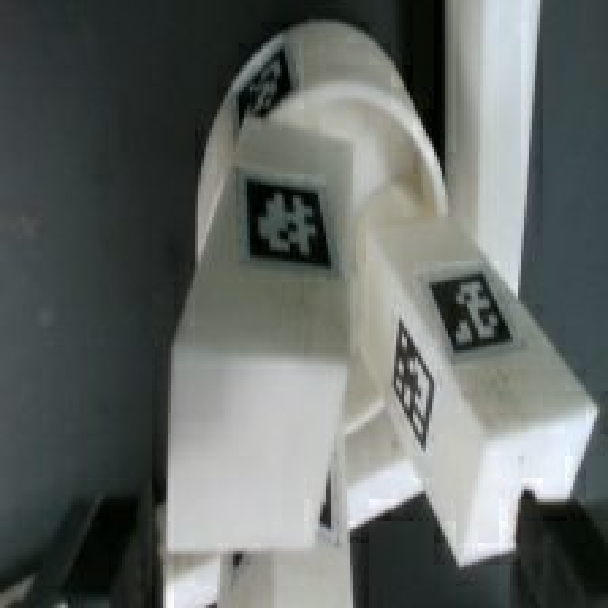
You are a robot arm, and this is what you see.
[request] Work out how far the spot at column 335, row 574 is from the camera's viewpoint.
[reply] Roughly 6.0 inches
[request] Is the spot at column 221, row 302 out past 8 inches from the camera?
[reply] No
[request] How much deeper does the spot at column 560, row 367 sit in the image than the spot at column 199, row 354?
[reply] Roughly 2.1 inches
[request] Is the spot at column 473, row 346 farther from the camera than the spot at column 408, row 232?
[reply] No
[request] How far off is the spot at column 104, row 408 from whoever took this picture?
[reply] Roughly 8.2 inches
